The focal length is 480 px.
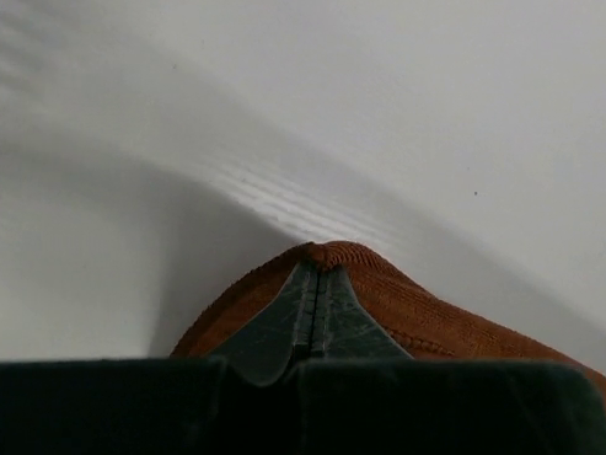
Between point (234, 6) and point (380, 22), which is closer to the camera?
point (234, 6)

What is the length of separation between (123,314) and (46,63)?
0.358 ft

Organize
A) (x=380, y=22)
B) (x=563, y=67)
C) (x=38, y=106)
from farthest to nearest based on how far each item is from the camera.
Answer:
(x=563, y=67), (x=380, y=22), (x=38, y=106)

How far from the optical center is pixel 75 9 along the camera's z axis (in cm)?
19.5

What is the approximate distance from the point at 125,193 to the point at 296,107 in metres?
0.090

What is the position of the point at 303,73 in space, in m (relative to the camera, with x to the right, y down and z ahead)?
(0.000, -0.077, 0.239)

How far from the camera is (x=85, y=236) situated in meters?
0.211

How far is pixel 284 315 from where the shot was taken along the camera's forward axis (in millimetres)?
100

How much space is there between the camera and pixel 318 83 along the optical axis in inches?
9.59

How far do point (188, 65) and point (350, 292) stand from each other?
14.7 cm

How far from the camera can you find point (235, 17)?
221mm

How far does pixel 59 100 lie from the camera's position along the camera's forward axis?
0.651 feet

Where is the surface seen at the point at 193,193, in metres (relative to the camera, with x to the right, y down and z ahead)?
(-0.050, -0.016, 0.227)

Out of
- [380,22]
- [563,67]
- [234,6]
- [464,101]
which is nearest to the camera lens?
[234,6]

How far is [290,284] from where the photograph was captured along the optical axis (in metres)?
0.121

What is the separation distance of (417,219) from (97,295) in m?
0.175

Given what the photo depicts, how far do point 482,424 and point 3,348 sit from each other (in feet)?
0.732

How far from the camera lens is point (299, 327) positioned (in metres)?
0.093

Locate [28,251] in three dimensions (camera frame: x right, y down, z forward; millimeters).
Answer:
(-111, 10, 203)

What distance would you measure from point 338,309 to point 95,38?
16.4 centimetres

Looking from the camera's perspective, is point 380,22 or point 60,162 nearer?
point 60,162

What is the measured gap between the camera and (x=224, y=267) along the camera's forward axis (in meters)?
0.239

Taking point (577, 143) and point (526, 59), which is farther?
point (577, 143)
